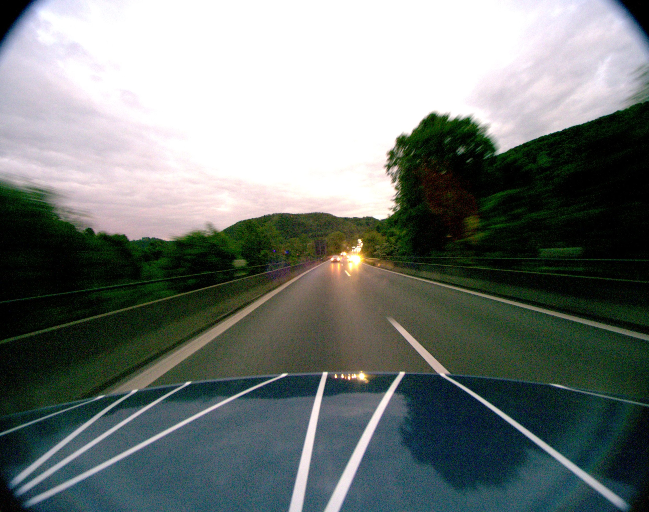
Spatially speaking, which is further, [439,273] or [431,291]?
[439,273]

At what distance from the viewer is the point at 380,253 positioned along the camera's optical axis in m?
45.8

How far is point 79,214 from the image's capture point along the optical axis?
428 inches

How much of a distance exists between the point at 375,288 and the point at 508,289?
505cm

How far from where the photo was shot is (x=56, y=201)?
9892mm

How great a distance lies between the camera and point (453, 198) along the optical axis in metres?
22.1

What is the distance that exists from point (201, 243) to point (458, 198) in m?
23.8

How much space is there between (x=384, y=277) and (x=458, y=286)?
596cm

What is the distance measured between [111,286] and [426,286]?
60.8 ft

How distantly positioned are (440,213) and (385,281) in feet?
48.7

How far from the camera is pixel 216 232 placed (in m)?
17.3

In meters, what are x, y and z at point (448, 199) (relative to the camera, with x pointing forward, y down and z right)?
(22.06, -5.71, 11.83)

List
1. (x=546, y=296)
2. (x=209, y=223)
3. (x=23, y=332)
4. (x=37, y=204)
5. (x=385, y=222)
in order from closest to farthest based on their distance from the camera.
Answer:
(x=546, y=296), (x=23, y=332), (x=37, y=204), (x=209, y=223), (x=385, y=222)

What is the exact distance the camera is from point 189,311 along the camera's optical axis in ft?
15.7

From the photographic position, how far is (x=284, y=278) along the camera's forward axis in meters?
14.0

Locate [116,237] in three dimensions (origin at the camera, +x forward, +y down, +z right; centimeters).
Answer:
(3182, -290, -2926)

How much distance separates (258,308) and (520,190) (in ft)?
43.8

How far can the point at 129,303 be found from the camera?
36.2 ft

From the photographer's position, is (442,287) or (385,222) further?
(385,222)

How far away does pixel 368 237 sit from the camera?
186ft

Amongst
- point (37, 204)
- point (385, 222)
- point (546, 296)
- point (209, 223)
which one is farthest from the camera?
point (385, 222)

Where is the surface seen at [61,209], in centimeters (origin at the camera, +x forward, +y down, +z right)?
(1071, -230, -1243)

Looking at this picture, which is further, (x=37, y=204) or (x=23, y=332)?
(x=37, y=204)
